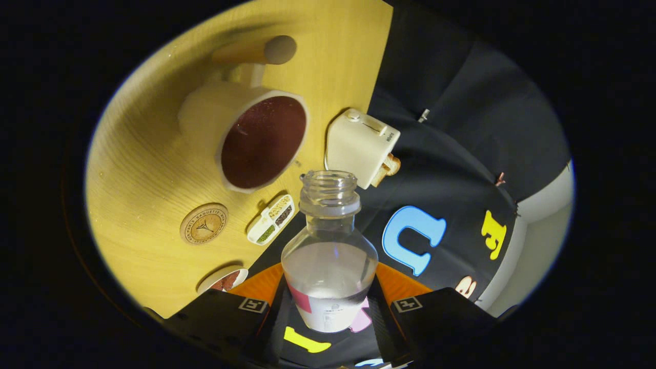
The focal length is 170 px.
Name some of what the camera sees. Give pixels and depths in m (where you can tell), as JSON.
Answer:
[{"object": "round tan wooden coaster", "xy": [204, 224], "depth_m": 0.201}, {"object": "large cream-white ceramic cup", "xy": [241, 128]}, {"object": "cream-white boxy toaster", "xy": [359, 146], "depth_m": 0.367}, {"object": "clear plastic bottle", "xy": [328, 256]}, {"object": "pale yellow wooden table", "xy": [148, 154]}]

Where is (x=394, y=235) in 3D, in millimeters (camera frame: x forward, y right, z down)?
(664, 268, 217)

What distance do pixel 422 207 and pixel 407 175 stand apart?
193 millimetres

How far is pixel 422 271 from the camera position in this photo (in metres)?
0.60

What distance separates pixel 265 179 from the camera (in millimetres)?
123

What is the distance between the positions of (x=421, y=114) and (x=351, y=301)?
1.06 m

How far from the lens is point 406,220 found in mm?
689

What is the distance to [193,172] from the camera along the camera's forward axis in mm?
149

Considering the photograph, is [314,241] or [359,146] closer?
[314,241]

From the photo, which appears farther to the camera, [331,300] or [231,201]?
[231,201]

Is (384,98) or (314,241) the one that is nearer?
(314,241)

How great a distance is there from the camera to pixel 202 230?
20.3 centimetres

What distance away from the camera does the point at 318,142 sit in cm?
41.6

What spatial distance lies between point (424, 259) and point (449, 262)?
0.17 metres

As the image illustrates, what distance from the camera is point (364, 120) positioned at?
0.38 meters

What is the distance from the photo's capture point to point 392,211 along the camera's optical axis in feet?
2.30

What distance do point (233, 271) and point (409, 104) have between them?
1.18 m

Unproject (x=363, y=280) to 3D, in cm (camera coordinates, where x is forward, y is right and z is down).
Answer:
(8.9, 1.9, 6.3)
